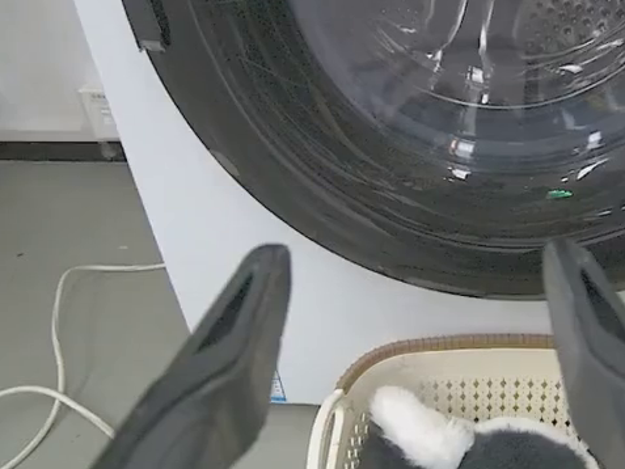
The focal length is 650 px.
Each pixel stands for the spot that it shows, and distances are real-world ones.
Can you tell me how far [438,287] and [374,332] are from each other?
0.12 m

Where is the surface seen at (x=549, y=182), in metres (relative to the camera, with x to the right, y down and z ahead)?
(0.169, -0.037, 0.439)

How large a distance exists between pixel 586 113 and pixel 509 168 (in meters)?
0.07

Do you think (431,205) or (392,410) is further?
(392,410)

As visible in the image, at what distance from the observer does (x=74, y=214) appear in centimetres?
114.3

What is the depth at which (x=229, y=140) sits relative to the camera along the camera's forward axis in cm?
47.0

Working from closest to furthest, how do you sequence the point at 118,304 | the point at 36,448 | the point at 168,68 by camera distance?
the point at 168,68
the point at 36,448
the point at 118,304

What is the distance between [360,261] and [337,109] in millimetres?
117

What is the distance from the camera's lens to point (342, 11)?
17.93 inches

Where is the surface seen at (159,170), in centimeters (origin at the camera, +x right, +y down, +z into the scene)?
(-12.1, -5.1, 54.3)

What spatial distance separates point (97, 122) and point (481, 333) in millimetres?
893

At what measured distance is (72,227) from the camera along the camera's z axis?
111.6cm

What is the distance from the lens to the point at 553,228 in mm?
432

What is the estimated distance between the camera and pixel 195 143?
518 mm

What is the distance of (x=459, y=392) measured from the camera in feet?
1.90

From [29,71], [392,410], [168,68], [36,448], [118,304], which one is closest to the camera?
[168,68]

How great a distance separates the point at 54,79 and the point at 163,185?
759 millimetres

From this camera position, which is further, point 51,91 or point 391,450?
point 51,91

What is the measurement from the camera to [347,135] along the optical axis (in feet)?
1.53

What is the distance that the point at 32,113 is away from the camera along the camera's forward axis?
1.26 m

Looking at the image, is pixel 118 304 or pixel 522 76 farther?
pixel 118 304

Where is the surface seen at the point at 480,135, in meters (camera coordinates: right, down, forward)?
(0.127, -0.076, 0.477)

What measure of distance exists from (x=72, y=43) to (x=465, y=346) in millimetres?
890
